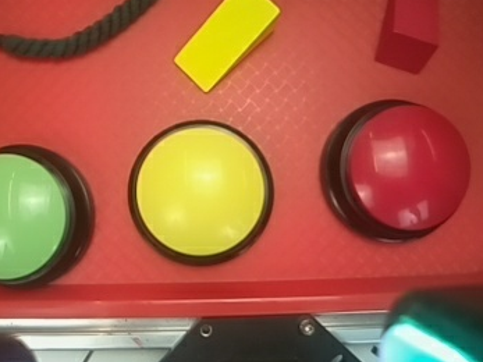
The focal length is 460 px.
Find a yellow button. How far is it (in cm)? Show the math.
Position in the image: (199, 194)
Edge pixels: (151, 143), (249, 242)
Span in pixels = √((249 - 151)² + (242 - 143)²) = 139 px
Real span ≈ 7.8 cm
Distance = focal length × real span / span in pixels = 460 × 7.8 / 139 = 25.8 cm
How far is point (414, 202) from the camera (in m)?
0.25
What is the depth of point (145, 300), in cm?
27.2
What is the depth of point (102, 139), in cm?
28.8
